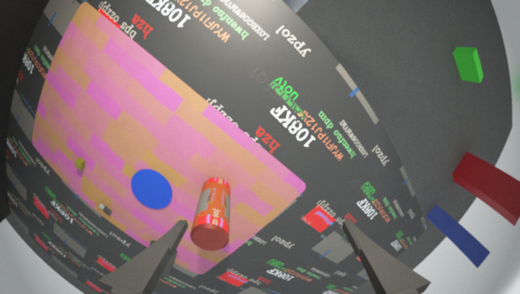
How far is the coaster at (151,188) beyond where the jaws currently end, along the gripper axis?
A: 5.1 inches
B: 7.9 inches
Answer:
B
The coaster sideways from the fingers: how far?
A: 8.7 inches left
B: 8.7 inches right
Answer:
A
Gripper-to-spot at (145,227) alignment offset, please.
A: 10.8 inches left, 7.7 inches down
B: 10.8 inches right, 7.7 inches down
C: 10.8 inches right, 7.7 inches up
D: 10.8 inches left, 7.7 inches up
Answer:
A
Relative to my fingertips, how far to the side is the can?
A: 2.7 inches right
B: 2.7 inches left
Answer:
B
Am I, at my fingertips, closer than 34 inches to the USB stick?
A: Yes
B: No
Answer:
A
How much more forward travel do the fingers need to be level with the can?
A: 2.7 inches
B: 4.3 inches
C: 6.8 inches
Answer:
B
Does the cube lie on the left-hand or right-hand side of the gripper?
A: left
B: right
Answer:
A
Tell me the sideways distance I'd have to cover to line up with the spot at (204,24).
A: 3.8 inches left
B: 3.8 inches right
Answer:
A
